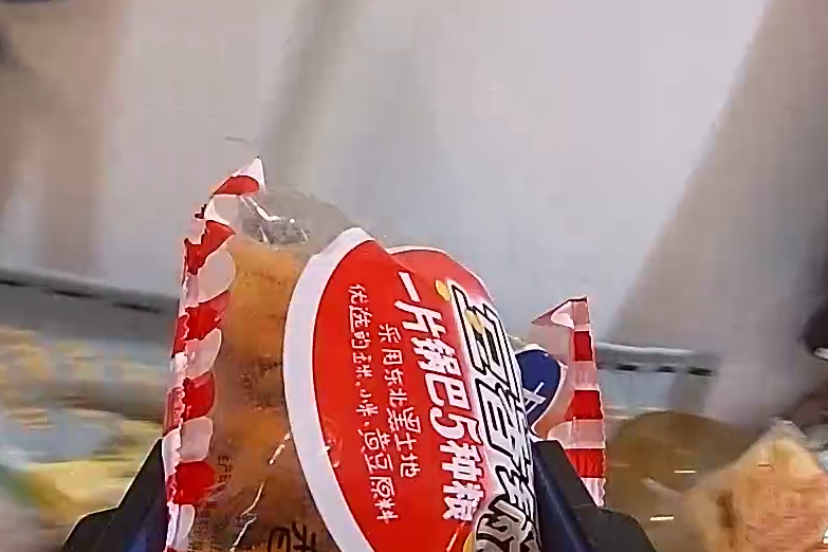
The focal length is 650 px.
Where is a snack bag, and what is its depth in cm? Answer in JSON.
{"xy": [346, 446], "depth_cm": 8.6}
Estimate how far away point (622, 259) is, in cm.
41.7
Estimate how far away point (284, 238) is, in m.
0.113
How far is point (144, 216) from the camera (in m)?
0.362
